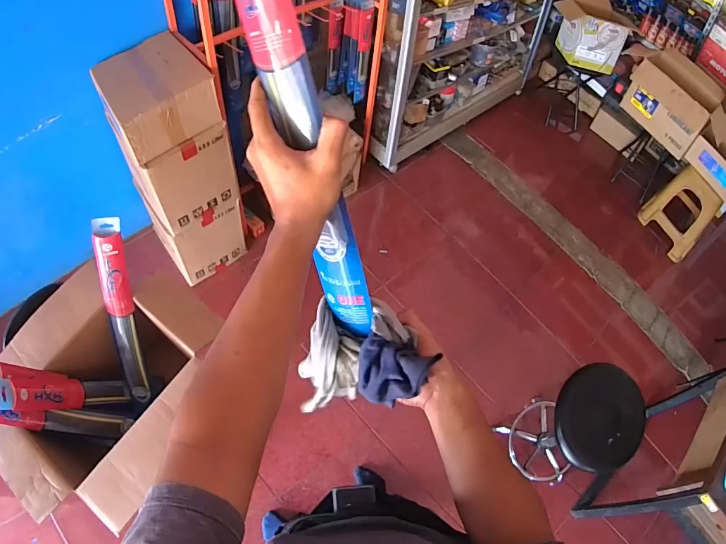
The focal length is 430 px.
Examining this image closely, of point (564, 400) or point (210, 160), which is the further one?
point (210, 160)

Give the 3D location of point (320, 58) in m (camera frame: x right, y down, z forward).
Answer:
(-0.170, -0.886, 1.647)

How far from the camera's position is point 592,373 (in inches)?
44.82

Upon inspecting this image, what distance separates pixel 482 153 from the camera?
2.325 meters

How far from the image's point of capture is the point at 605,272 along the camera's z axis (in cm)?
197.3

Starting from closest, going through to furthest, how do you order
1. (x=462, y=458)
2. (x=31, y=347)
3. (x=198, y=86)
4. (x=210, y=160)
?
(x=462, y=458)
(x=31, y=347)
(x=198, y=86)
(x=210, y=160)

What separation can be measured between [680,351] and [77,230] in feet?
9.501

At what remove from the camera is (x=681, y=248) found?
2015 mm

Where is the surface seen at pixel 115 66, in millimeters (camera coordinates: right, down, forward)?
(-760, -621, 1065)

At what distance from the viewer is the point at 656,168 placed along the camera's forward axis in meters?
2.322

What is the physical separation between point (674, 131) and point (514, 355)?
4.794 ft

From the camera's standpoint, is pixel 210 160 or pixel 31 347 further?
pixel 210 160

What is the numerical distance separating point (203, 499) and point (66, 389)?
712 millimetres

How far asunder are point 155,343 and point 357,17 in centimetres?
132.1

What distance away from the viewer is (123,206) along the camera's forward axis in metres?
1.587

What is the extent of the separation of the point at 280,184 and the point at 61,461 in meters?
0.839

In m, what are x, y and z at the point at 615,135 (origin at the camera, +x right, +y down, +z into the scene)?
(1.749, -0.863, 2.480)

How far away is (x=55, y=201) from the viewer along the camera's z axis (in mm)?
1341

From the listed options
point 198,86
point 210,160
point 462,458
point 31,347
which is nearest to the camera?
point 462,458

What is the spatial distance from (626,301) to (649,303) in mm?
165

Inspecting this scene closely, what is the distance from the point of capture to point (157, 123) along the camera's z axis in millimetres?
1018

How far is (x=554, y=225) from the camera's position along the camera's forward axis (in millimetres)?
2105
